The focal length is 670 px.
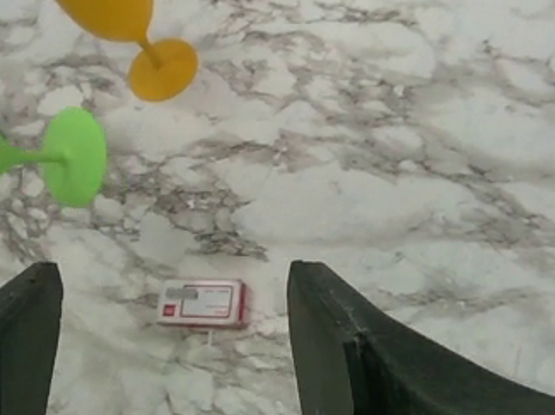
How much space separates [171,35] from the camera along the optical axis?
2.232ft

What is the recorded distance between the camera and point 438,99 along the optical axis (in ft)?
1.892

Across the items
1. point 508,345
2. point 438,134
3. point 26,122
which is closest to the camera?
point 508,345

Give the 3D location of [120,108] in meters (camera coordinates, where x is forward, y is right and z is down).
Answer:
(0.657, -0.157, -0.099)

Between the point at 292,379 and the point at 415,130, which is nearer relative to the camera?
the point at 292,379

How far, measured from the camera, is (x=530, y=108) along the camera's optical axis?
553 mm

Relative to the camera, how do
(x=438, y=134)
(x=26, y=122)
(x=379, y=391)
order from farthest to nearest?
(x=26, y=122), (x=438, y=134), (x=379, y=391)

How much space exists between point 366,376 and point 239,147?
520mm

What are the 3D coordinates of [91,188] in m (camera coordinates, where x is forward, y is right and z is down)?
(0.467, -0.132, -0.013)

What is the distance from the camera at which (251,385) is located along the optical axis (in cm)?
51.4

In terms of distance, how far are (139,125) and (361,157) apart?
21.8cm

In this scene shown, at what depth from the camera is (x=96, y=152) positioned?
0.464m

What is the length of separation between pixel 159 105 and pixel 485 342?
1.182 feet

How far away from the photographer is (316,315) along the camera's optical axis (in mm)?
118

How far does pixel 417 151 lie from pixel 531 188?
90mm

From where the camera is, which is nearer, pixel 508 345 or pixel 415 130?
pixel 508 345

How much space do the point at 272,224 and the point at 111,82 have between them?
243mm

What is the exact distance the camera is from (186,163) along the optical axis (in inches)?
24.05

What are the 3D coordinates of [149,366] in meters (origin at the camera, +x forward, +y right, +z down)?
(0.539, -0.104, 0.128)

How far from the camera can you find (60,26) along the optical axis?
2.384 feet

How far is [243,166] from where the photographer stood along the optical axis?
59.5 centimetres

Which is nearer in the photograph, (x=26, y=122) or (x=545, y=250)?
(x=545, y=250)

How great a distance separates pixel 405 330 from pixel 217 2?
0.627 metres
